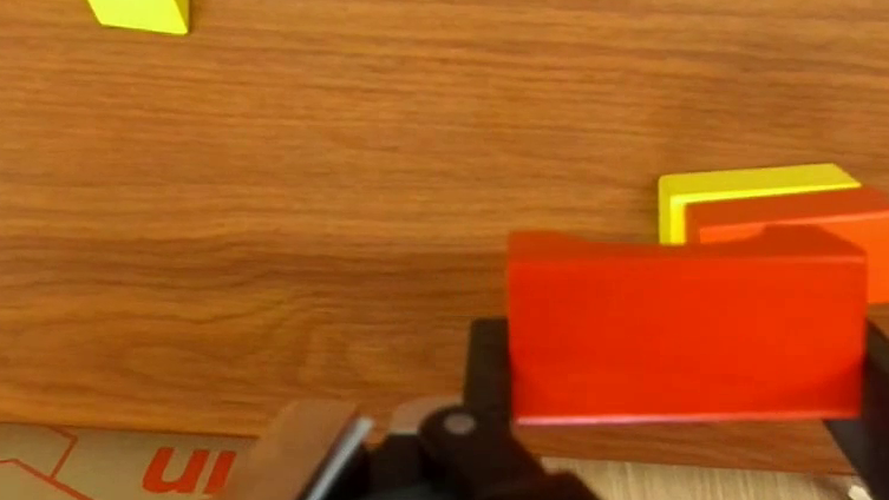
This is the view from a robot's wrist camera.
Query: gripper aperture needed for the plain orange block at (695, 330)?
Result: 3.0 centimetres.
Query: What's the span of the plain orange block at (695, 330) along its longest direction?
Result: 6.0 centimetres.
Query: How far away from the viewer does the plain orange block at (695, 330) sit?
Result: 14.8 centimetres.
